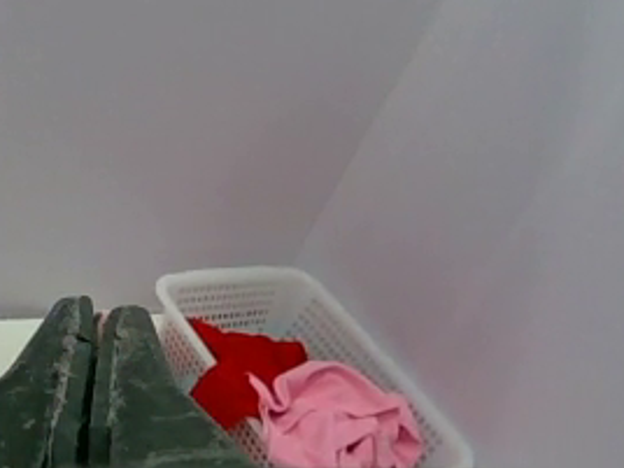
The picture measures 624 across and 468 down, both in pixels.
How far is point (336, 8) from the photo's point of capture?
102.6cm

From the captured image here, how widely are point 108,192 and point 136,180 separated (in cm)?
3.5

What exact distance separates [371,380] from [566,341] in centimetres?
24.7

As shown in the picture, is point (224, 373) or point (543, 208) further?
point (543, 208)

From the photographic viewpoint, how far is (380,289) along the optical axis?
118.3 centimetres

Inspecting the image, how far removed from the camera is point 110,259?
108.5 cm

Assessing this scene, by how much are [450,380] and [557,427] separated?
13.6cm

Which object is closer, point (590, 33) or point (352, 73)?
point (590, 33)

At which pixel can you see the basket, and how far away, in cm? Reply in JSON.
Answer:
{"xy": [231, 282], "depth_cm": 115.1}

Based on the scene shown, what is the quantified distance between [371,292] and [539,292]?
231 millimetres

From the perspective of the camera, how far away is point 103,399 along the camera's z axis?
0.324 feet

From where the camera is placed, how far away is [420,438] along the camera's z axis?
108.5 cm

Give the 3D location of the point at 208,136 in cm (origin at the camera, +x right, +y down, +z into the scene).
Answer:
(-12.0, -11.2, 104.3)

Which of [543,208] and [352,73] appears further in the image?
[352,73]

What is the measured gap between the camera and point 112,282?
1114 mm

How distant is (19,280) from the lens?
1.02 m

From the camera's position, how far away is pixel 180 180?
41.93 inches

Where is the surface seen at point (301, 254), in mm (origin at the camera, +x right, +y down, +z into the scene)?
(-18, 29, 1287)
